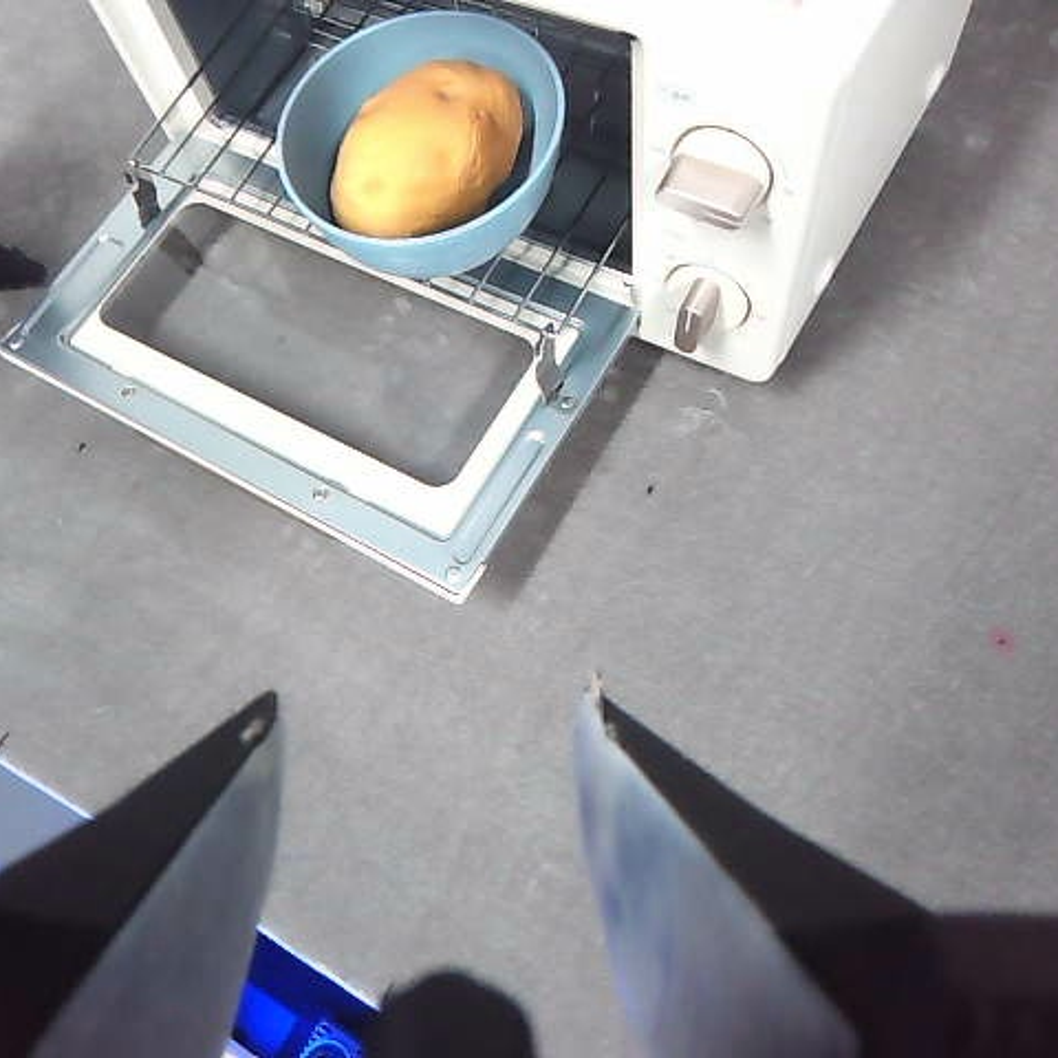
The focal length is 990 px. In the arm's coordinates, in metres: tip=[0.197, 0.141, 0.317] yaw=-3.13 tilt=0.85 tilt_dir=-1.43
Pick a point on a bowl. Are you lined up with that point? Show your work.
Bowl: pixel (408, 256)
Where the gripper would land if lowered vertically: (528, 933)
Error right in the image ≈ -0.035 m
Error up in the image ≈ 0.244 m
Image right, in the arm's axes = (cos(yaw), sin(yaw)) = (cos(-3.13), sin(-3.13)) = (-1.000, -0.012)
Image up, in the arm's axes = (-sin(yaw), cos(yaw)) = (0.012, -1.000)
Move = error right × image right + error up × image up = -0.035 × (-1.000, -0.012) + 0.244 × (0.012, -1.000) = (0.038, -0.244) m
Goal = tip + move = (0.197, 0.141) + (0.038, -0.244) = (0.235, -0.103) m
Distance to move = √(0.038² + (-0.244)²) = 0.247 m
Lined up (within 0.02 m)? 0.247 ≥ 0.02, so no
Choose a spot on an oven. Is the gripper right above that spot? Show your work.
Oven: pixel (810, 153)
Where the gripper would land if lowered vertically: (528, 933)
Error right in the image ≈ 0.107 m
Error up in the image ≈ 0.221 m
Image right, in the arm's axes = (cos(yaw), sin(yaw)) = (cos(-3.13), sin(-3.13)) = (-1.000, -0.012)
Image up, in the arm's axes = (-sin(yaw), cos(yaw)) = (0.012, -1.000)
Move = error right × image right + error up × image up = 0.107 × (-1.000, -0.012) + 0.221 × (0.012, -1.000) = (-0.104, -0.222) m
Goal = tip + move = (0.197, 0.141) + (-0.104, -0.222) = (0.093, -0.081) m
Distance to move = √((-0.104)² + (-0.222)²) = 0.245 m
Lined up (within 0.02 m)? 0.245 ≥ 0.02, so no
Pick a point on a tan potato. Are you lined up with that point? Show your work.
Tan potato: pixel (433, 148)
Where the gripper would land if lowered vertically: (528, 933)
Error right in the image ≈ -0.024 m
Error up in the image ≈ 0.286 m
Image right, in the arm's axes = (cos(yaw), sin(yaw)) = (cos(-3.13), sin(-3.13)) = (-1.000, -0.012)
Image up, in the arm's axes = (-sin(yaw), cos(yaw)) = (0.012, -1.000)
Move = error right × image right + error up × image up = -0.024 × (-1.000, -0.012) + 0.286 × (0.012, -1.000) = (0.027, -0.286) m
Goal = tip + move = (0.197, 0.141) + (0.027, -0.286) = (0.224, -0.145) m
Distance to move = √(0.027² + (-0.286)²) = 0.287 m
Lined up (within 0.02 m)? 0.287 ≥ 0.02, so no
